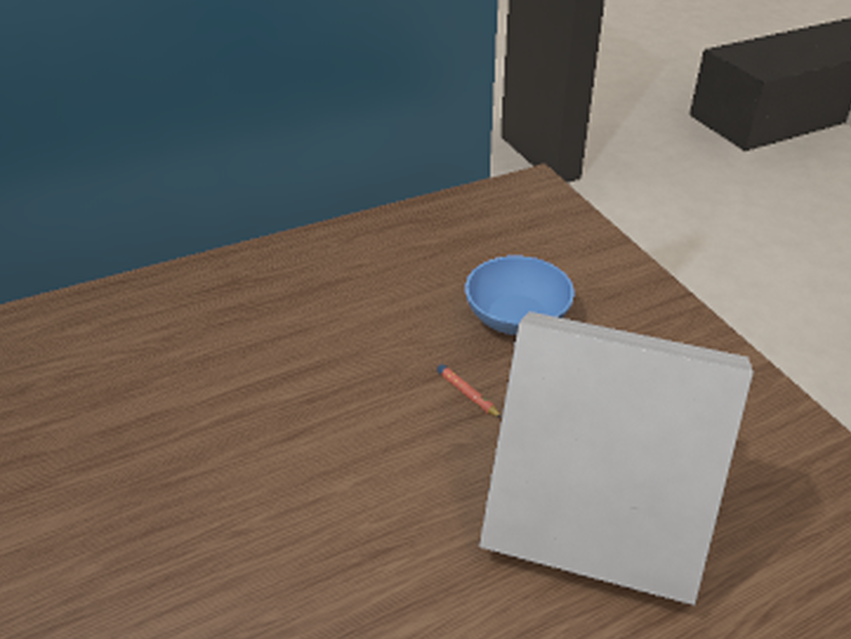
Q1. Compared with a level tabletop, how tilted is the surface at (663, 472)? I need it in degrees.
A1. 62

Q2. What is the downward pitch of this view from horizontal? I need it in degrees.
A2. 41

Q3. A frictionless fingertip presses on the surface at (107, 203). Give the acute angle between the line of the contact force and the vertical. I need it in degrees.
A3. 90

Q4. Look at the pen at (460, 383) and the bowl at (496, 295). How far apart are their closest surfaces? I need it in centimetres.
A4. 6.3

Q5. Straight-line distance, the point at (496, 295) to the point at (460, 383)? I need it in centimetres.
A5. 14.3

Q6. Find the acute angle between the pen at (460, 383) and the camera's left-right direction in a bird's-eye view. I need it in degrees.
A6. 50

